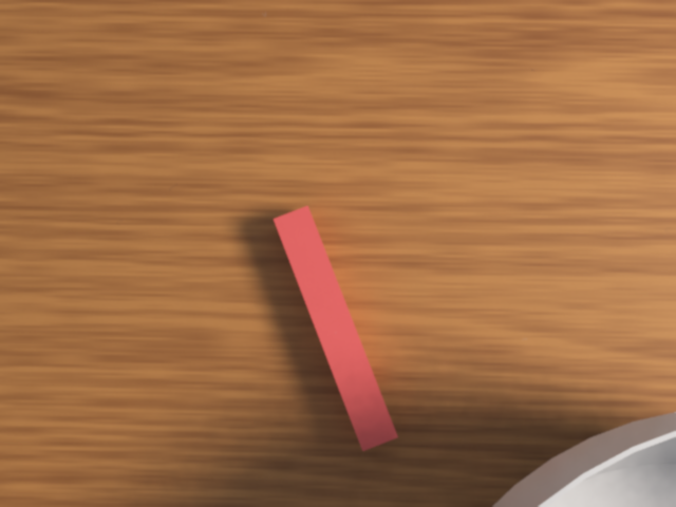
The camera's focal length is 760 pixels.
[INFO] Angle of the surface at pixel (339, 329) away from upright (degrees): 90
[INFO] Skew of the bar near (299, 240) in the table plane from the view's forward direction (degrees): 17
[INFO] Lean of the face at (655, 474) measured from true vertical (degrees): 90
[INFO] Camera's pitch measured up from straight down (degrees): 4
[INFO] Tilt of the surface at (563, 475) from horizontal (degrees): 88
